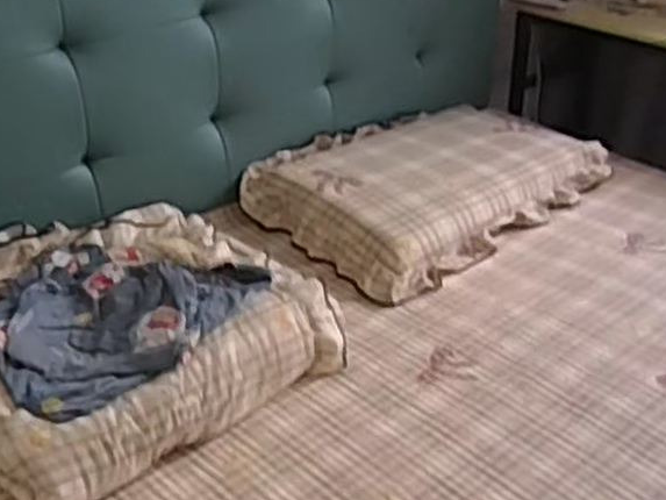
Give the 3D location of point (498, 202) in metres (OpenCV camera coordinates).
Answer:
(0.322, -0.093, 1.809)

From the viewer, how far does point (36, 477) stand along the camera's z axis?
3.860 feet

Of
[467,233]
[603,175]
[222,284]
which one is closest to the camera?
[222,284]

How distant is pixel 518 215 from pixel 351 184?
341 millimetres

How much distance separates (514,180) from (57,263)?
2.971 feet

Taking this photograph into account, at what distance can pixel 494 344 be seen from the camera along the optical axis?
151.6 centimetres

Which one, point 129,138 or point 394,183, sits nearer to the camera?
point 129,138

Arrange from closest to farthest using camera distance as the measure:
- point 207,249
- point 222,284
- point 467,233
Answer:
point 222,284, point 207,249, point 467,233

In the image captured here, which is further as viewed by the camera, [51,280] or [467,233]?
[467,233]

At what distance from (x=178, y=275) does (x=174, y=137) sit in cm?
36.0

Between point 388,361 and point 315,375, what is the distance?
0.123m

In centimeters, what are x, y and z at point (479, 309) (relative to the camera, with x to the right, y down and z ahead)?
(25.3, 10.3, 160.5)

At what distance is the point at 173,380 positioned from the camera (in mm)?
1270

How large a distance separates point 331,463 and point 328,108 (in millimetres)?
886

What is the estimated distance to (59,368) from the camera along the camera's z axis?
1.303m

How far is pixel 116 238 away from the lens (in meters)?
1.552

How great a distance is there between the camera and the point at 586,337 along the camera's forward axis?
154.1 centimetres

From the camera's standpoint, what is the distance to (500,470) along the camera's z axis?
4.184ft

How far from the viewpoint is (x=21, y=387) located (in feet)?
4.135

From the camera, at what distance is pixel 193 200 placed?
5.749ft

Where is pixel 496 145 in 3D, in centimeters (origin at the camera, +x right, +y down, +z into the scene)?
(35.4, -22.6, 199.4)

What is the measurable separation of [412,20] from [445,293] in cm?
72.0
